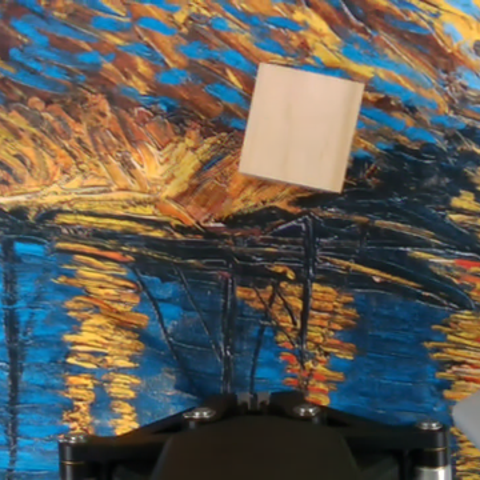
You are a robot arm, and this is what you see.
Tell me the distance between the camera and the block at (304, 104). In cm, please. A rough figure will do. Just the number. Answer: 34
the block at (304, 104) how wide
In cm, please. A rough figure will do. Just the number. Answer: 6
